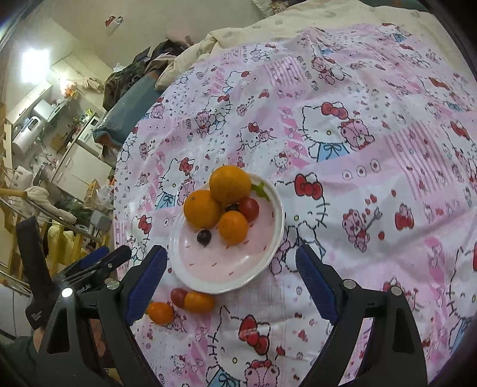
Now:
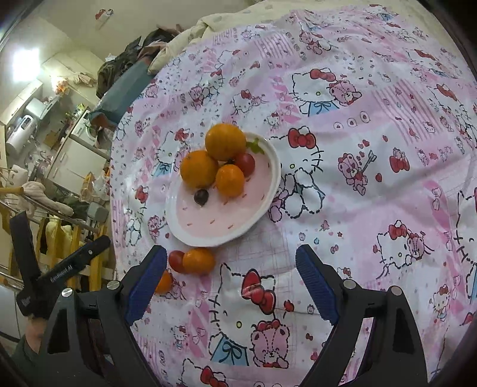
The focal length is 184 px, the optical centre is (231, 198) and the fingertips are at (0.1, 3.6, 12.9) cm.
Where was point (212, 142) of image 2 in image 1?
[217, 185]
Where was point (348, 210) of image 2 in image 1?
[347, 266]
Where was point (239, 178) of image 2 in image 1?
[242, 226]
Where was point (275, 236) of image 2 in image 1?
[274, 289]
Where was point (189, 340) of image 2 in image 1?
[188, 368]
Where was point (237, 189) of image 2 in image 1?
[239, 237]
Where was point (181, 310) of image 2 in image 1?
[182, 342]
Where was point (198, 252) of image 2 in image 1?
[200, 294]
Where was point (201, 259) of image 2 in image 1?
[202, 299]
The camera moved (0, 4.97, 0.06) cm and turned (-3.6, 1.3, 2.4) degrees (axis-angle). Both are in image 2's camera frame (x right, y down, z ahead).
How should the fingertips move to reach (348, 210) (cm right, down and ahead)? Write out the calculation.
Match in image 1: (347, 266)
Lens distortion: too large to triangulate
Estimated depth ≈ 17.6 cm
Right of the camera ≈ 13.2 cm
Down from the camera ≈ 1.3 cm
From the fingertips = (right, down, depth) - fingertips = (13.2, 1.3, 17.6) - (0.1, 3.6, 12.9) = (13.1, -2.3, 4.7) cm
Is that point where the fingertips would close? no
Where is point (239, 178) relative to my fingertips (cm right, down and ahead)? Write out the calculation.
Match in image 1: (242, 226)
Lens distortion: small
With the camera's turn undone = (242, 226) rotated by (3.6, -1.3, -2.4) degrees = (239, 214)
Shift in y = 214 - 178 = 36 px
Pixels from centre = 214 - 198 = 16 px
Depth = (focal length × move down - pixels from centre × move ahead) / shift = (184 × 4.97 - 16 × 0.06) / 36 = (914.48 - 0.96) / 36 = 913.52 / 36 = 25.4 cm
Right of the camera = (x - centre x) × depth / focal length = (239 - 231) × 25.4 / 184 = 1.1 cm
Down from the camera = (y - centre y) × depth / focal length = (178 - 198) × 25.4 / 184 = -2.8 cm
From the fingertips = (right, down, depth) - fingertips = (1.1, -2.8, 25.4) - (0.1, 3.6, 12.9) = (1.0, -6.4, 12.5) cm
Is that point where the fingertips would close? no
